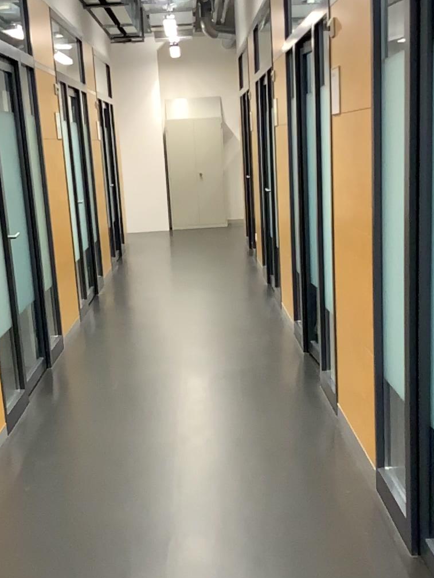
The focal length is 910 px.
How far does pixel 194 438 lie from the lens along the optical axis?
463cm

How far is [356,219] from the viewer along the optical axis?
157 inches

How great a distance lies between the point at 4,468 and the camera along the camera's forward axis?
4.26 meters

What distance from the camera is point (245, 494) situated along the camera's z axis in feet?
12.7

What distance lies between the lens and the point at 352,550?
3.28 m

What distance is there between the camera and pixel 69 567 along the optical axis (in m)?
3.25

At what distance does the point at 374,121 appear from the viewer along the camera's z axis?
3.54 m
